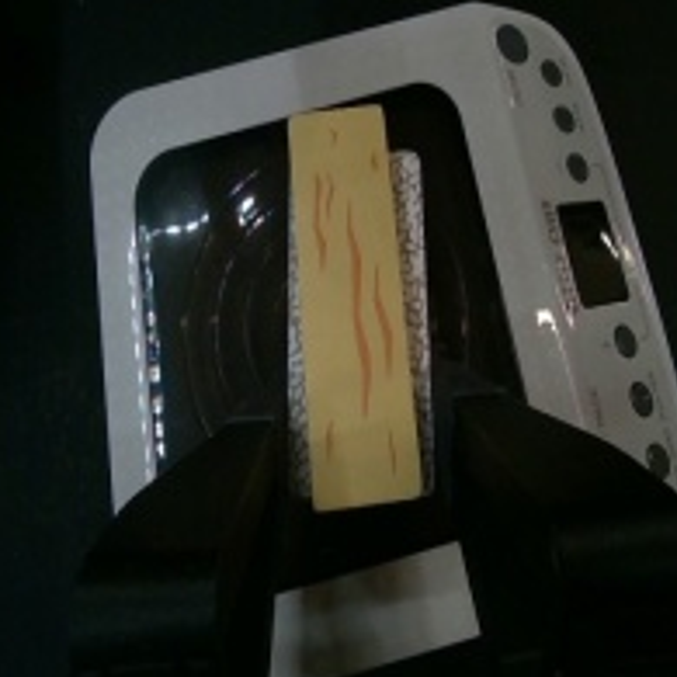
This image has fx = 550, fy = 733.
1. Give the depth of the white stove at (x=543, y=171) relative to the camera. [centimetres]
16.9
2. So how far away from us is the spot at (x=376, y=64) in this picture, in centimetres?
17.3
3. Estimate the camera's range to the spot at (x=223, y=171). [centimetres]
17.3
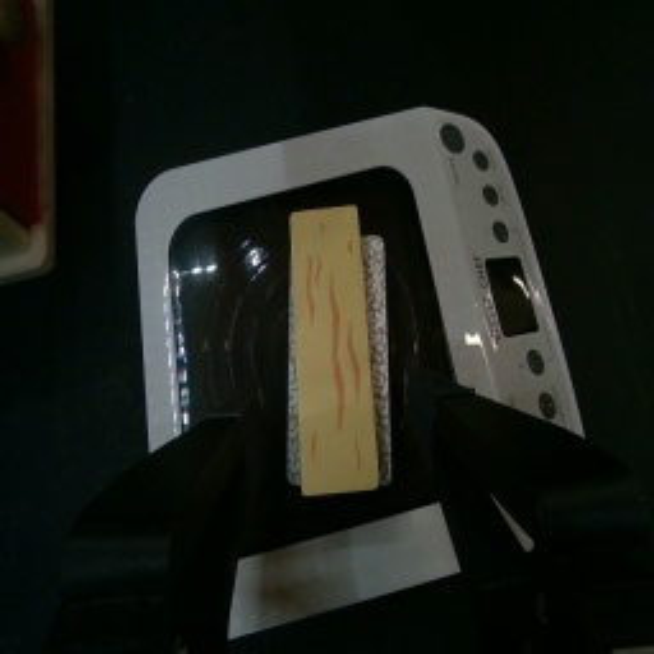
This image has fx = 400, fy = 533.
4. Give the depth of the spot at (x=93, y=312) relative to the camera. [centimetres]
17.5
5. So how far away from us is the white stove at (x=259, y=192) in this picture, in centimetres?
17.2
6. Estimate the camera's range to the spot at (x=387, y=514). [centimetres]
15.2
